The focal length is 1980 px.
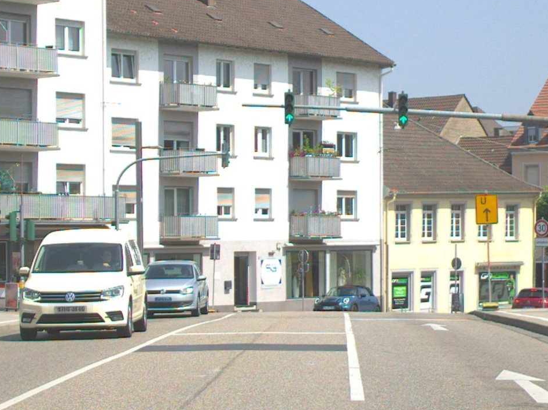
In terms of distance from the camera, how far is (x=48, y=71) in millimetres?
75368

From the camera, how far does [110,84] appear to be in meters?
79.5

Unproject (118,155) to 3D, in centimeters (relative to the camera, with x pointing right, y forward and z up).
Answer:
(-625, 7986, 200)

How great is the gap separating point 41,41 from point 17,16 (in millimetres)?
1524

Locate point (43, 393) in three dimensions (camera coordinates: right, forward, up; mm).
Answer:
(-2099, 18013, -1707)

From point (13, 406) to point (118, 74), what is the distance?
63755 mm

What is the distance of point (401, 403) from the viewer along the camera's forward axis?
54.7 feet

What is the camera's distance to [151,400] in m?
17.0

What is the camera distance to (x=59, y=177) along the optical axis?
7712 centimetres

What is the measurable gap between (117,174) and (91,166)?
4.63 feet

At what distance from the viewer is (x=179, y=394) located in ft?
57.9

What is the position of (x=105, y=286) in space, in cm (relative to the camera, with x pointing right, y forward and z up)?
(-270, 3159, -130)

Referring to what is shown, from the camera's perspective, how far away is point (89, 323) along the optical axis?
31.5m

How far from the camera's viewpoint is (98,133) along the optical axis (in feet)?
259

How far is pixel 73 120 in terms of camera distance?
7621 cm

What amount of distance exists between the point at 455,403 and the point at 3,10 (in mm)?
59777

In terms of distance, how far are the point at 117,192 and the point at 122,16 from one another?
7.06 metres

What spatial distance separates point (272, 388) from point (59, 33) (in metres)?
59.8
